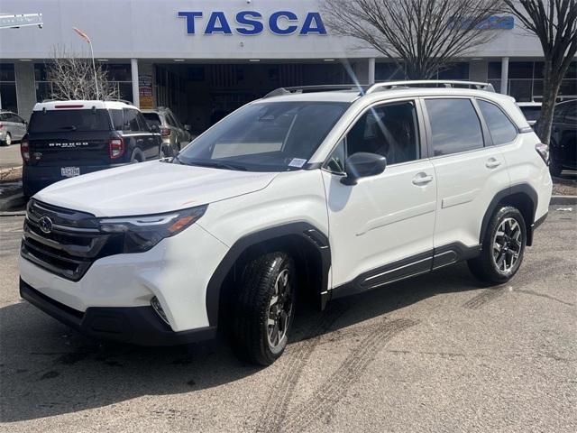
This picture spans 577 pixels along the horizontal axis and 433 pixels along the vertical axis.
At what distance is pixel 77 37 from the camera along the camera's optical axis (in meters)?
27.3

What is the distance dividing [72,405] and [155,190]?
1349 millimetres

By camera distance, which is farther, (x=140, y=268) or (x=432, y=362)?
(x=432, y=362)

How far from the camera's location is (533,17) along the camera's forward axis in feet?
38.0

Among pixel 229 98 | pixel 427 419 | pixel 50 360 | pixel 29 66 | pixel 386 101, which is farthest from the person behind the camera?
pixel 229 98

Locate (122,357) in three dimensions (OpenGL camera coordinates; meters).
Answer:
(-1.14, -0.97, -3.92)

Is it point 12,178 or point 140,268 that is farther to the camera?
point 12,178

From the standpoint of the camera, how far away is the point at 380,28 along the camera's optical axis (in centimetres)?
1684

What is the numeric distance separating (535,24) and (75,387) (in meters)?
11.6

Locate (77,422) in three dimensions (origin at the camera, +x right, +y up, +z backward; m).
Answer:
(-1.15, -1.12, -3.11)

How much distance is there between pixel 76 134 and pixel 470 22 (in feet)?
37.5

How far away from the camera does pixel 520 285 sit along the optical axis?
18.5ft

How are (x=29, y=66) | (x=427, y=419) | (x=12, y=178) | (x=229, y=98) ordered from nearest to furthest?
(x=427, y=419) → (x=12, y=178) → (x=29, y=66) → (x=229, y=98)

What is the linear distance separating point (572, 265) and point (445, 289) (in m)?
1.82

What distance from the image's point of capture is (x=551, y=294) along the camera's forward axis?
5.35 meters

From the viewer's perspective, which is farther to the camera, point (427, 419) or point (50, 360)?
point (50, 360)

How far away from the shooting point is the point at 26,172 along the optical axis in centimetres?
944

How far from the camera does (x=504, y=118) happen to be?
568 centimetres

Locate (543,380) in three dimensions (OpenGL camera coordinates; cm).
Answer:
(163, -105, -365)

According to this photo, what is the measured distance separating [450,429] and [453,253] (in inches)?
84.1

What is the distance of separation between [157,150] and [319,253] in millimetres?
8351

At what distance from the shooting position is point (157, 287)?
317 centimetres

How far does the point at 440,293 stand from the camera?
5391 millimetres
